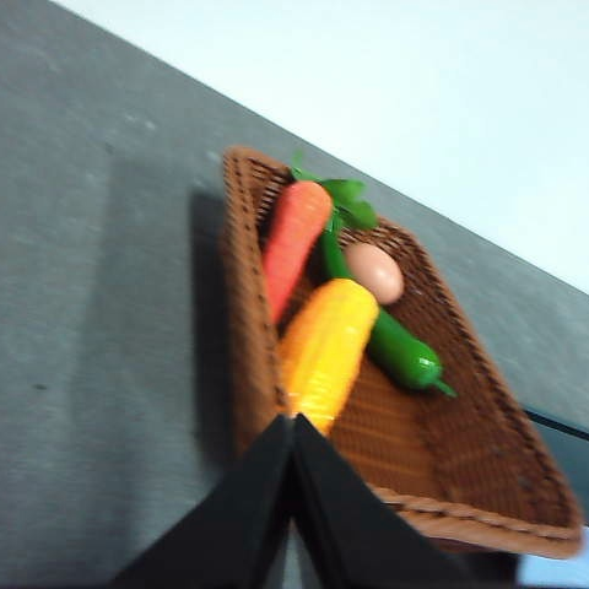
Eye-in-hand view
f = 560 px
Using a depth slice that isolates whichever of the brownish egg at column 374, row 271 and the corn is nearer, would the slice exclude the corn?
No.

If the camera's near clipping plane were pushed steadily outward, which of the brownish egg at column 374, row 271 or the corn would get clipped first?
The corn.

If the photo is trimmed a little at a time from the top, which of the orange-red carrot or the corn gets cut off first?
The orange-red carrot.

